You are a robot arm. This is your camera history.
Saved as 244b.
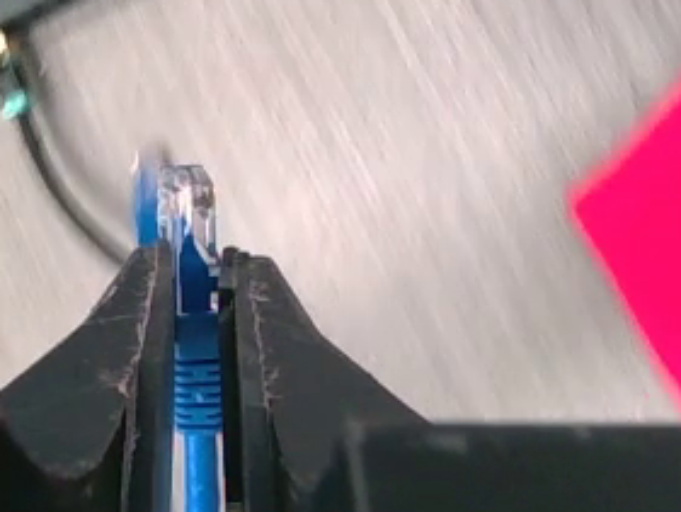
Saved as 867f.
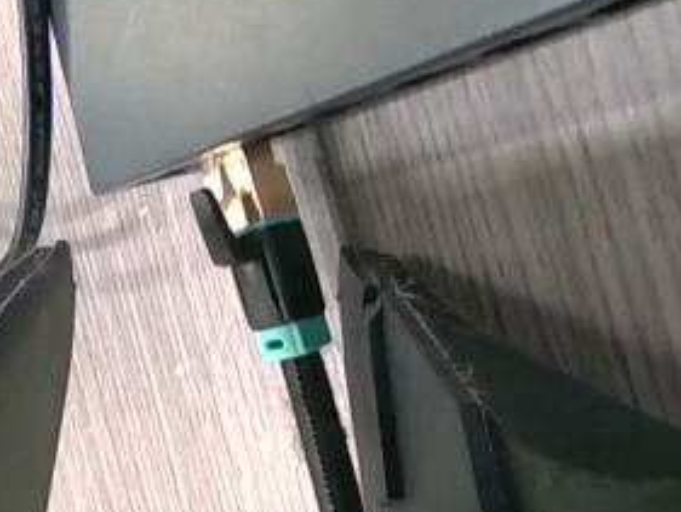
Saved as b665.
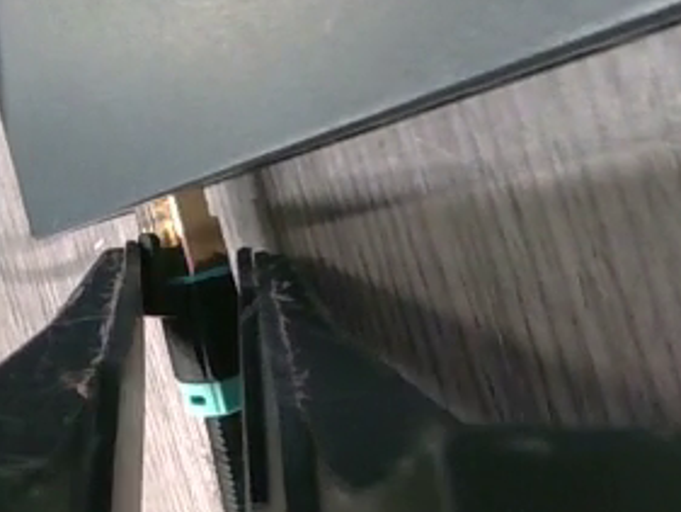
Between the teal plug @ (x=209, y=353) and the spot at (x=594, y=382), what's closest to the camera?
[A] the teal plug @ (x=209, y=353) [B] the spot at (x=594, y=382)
[B] the spot at (x=594, y=382)
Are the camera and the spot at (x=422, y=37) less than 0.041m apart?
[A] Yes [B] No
[B] No
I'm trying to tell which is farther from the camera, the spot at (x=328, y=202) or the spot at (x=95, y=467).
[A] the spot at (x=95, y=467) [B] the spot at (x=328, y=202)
[B] the spot at (x=328, y=202)
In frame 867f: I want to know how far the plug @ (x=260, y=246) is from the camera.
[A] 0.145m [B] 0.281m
[A] 0.145m
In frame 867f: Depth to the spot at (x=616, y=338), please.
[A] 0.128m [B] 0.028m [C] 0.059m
[A] 0.128m
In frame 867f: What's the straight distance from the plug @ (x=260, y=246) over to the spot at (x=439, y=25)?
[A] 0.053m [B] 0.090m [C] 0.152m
[A] 0.053m
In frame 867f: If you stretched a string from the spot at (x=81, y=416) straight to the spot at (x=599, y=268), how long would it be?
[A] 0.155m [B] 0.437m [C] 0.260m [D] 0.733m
[A] 0.155m
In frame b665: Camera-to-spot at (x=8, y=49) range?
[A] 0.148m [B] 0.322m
[A] 0.148m
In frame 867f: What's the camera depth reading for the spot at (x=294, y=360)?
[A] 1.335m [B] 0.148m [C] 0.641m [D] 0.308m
[B] 0.148m
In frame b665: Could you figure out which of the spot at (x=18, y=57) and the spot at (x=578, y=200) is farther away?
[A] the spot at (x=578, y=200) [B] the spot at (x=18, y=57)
[B] the spot at (x=18, y=57)
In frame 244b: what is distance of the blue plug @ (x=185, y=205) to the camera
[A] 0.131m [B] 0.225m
[A] 0.131m
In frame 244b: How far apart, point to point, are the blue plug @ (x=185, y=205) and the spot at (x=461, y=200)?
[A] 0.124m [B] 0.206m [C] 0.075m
[B] 0.206m
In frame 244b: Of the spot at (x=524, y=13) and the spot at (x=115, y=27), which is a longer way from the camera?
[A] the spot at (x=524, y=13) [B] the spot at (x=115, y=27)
[B] the spot at (x=115, y=27)
